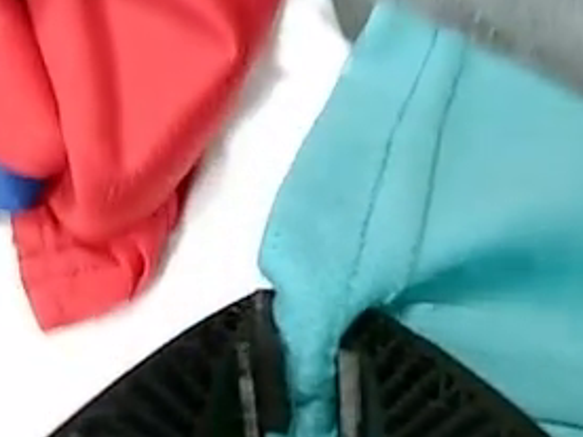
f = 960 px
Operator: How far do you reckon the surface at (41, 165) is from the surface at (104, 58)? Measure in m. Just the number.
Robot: 0.025
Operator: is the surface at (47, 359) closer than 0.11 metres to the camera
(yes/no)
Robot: No.
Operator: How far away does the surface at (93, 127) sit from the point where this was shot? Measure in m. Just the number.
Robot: 0.182
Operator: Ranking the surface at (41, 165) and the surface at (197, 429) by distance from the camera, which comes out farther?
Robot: surface at (41, 165)
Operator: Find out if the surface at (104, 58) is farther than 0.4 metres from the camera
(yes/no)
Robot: No.
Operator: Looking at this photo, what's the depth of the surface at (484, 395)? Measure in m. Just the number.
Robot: 0.109
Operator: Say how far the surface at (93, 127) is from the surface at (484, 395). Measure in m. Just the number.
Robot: 0.100
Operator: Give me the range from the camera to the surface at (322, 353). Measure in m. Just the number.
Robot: 0.134
